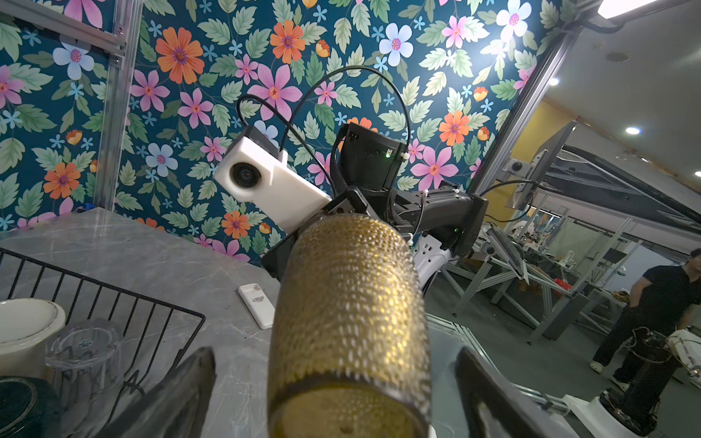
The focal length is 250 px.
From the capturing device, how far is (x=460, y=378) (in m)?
0.091

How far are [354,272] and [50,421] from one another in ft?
1.045

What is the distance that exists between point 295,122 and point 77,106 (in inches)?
19.57

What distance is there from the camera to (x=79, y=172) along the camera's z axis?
2.059ft

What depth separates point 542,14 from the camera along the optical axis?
0.627 meters

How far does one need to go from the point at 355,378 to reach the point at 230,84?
751mm

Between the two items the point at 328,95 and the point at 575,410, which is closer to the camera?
the point at 328,95

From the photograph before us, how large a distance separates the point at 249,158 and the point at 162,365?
0.419 metres

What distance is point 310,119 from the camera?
68.2 centimetres

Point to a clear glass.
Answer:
(83, 356)

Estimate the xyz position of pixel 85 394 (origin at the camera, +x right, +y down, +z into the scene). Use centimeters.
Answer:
(-28.4, 18.3, 27.6)

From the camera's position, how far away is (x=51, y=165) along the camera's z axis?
55.5 centimetres

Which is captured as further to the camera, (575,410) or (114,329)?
(575,410)

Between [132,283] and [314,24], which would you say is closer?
[132,283]

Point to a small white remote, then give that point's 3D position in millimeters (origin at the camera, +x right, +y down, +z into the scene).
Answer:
(256, 305), at (-193, 188, 589)

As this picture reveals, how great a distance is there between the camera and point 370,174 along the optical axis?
0.837ft

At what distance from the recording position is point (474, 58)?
0.653 m

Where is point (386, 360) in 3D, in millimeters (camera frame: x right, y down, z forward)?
(16, 41, 77)

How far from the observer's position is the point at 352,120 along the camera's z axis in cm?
68.6
